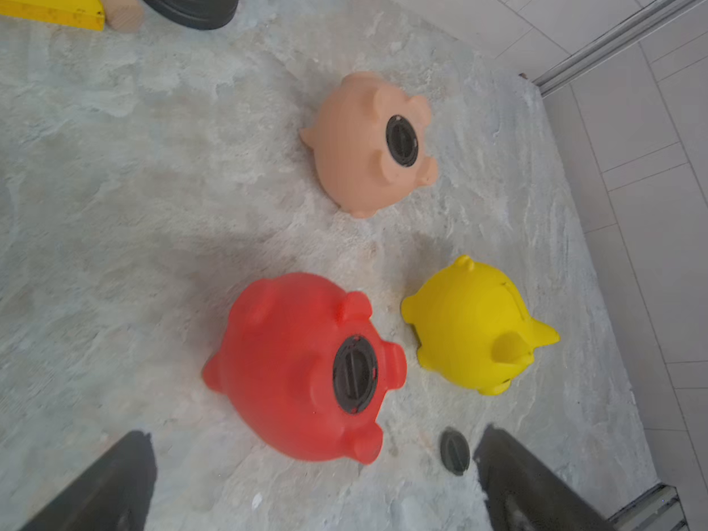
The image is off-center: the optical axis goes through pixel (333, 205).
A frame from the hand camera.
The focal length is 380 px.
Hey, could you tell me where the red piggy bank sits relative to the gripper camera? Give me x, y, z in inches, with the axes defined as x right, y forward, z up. (-0.3, 8.4, -2.9)
